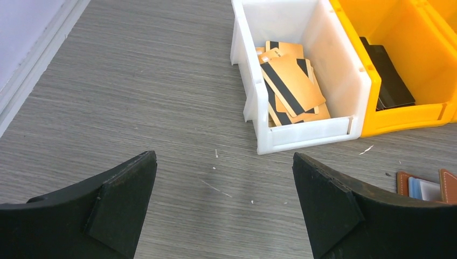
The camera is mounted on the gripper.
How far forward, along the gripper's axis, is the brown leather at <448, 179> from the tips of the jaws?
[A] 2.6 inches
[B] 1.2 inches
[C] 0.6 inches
[B]
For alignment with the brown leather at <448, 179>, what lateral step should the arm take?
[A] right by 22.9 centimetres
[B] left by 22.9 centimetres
[A]
